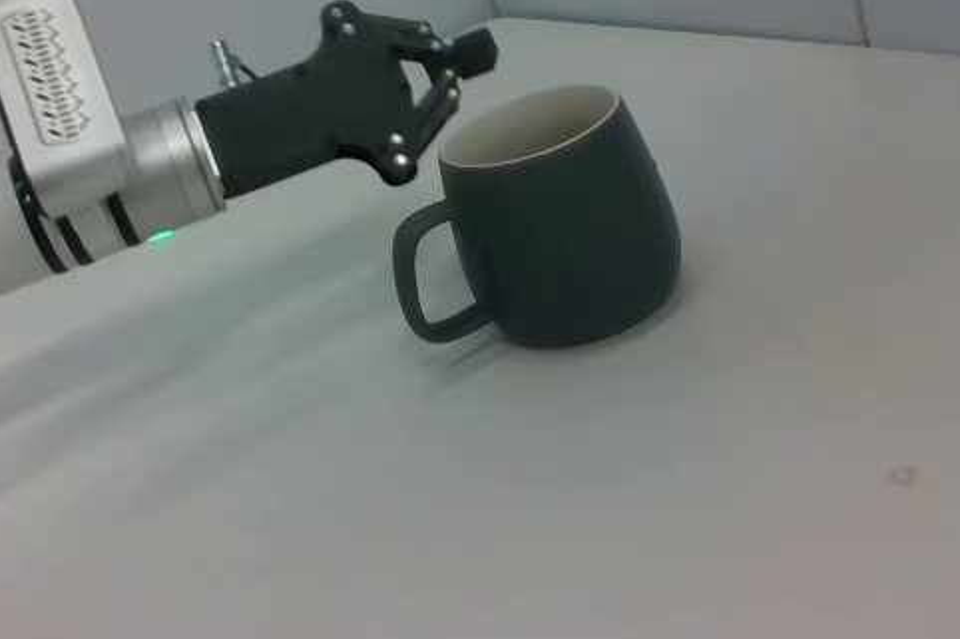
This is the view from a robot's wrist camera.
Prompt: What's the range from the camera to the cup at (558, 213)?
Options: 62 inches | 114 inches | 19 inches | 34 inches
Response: 19 inches

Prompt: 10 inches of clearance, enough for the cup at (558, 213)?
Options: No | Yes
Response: Yes

